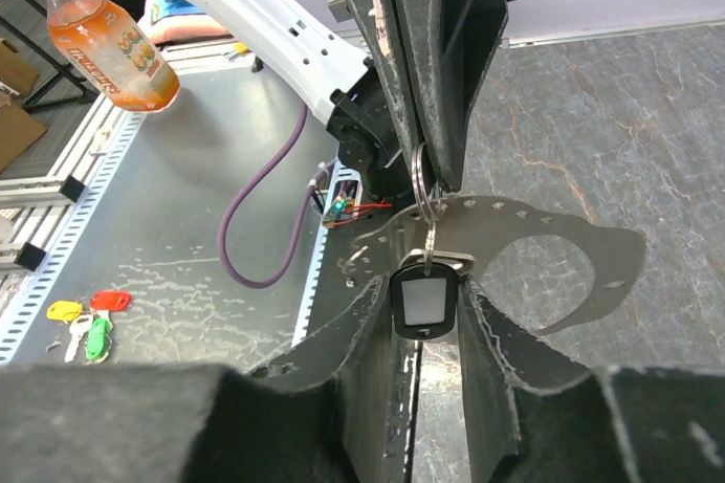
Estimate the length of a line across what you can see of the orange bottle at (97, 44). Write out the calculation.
Physical size ≈ 10.0 cm
Opposite edges: (76, 66), (128, 14)
Apparent size = √((128 - 76)² + (66 - 14)²) = 74 px
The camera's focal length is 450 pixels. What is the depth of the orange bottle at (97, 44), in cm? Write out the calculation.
Distance from the camera = focal length × physical size / apparent size = 450 × 10.0 / 74 = 60.8 cm
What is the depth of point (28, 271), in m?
0.564
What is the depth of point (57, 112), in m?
2.164
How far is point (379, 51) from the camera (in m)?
0.128
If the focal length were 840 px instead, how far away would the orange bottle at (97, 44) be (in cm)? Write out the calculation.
Distance from the camera = focal length × physical size / apparent size = 840 × 10.0 / 74 = 113.5 cm
